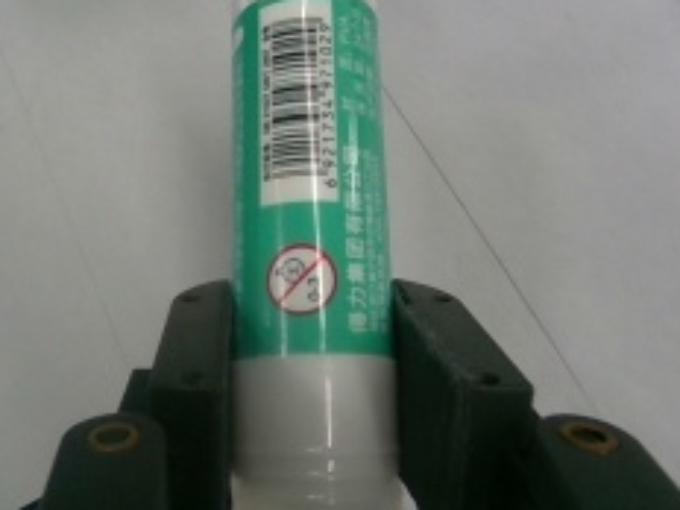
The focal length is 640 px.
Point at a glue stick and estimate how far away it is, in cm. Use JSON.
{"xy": [318, 499], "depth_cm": 7.4}
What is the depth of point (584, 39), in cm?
16.8
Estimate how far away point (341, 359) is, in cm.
7.7
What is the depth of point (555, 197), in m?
0.16
